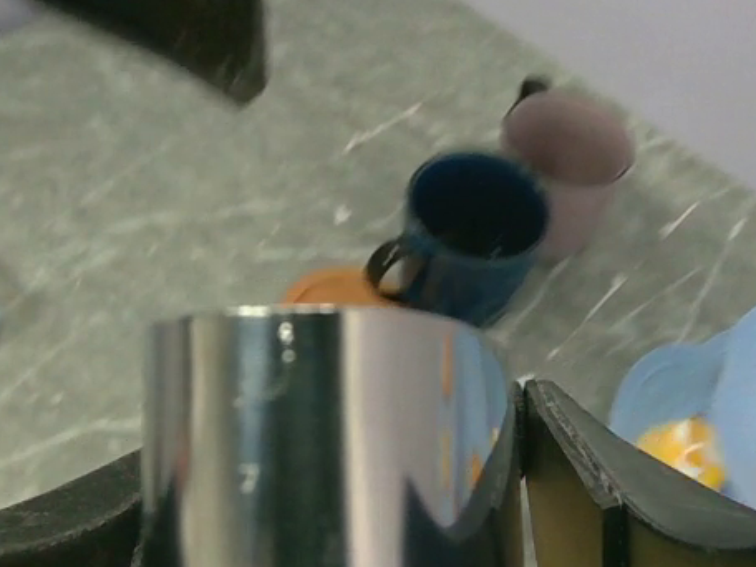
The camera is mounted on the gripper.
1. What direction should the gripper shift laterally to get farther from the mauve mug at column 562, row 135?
left
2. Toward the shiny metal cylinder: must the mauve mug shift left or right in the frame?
left
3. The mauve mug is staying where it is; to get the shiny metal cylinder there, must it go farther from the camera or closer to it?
farther
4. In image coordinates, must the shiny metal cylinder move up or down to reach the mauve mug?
up
